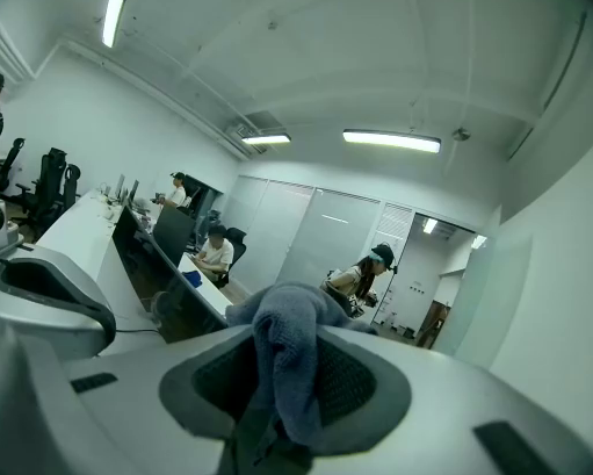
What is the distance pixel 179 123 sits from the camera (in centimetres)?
290.3

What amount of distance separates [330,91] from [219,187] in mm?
3386

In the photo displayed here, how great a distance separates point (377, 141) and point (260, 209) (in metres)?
2.552

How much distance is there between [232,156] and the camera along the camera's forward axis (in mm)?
4177

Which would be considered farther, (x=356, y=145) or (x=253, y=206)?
(x=253, y=206)

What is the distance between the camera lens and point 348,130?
203.2 cm

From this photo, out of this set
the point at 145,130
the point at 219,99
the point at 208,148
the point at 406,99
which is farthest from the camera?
the point at 208,148

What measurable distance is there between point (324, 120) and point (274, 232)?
2.368 metres

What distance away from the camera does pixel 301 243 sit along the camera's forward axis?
117.50 inches

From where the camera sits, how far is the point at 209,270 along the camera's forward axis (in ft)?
6.852

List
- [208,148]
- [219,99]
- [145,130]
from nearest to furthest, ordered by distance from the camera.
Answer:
[145,130], [219,99], [208,148]

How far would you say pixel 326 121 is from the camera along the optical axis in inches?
117.59

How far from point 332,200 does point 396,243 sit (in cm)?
121.6

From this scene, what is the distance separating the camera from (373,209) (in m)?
2.517

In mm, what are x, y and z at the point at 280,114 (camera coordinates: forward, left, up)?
(3225, 309, 2572)

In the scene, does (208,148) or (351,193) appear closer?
(351,193)

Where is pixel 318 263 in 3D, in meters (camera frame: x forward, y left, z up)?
(2.741, -0.349, -0.402)

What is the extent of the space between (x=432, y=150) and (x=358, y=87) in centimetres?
128.0

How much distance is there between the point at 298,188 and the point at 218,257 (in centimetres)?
195.5

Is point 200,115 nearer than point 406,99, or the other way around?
point 406,99

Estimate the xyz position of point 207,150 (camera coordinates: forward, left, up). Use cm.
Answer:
(361.9, 209.3, 208.2)

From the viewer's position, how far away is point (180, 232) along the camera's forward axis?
76.4 cm

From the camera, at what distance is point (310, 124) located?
10.474ft
